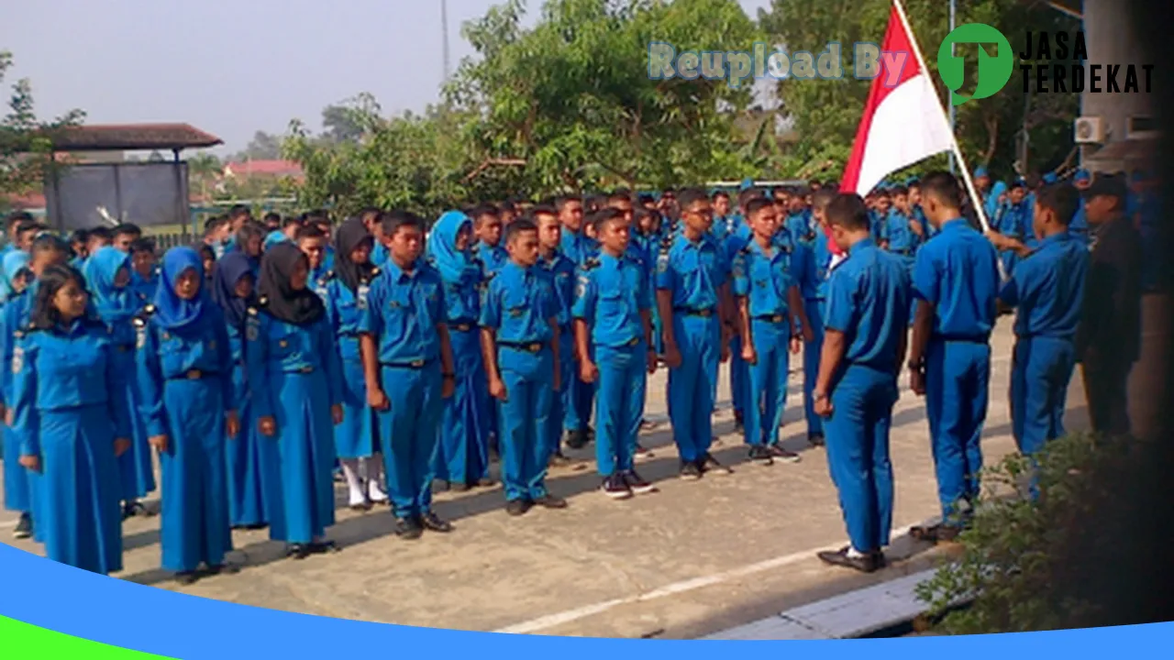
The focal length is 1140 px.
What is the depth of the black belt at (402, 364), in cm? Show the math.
Endpoints: (381, 364), (429, 364)
Physical size ~ 22.8 cm
Apparent size = 429 - 381 = 48 px
Distance = focal length * physical size / apparent size = 1140 * 22.8 / 48 = 541.5 cm
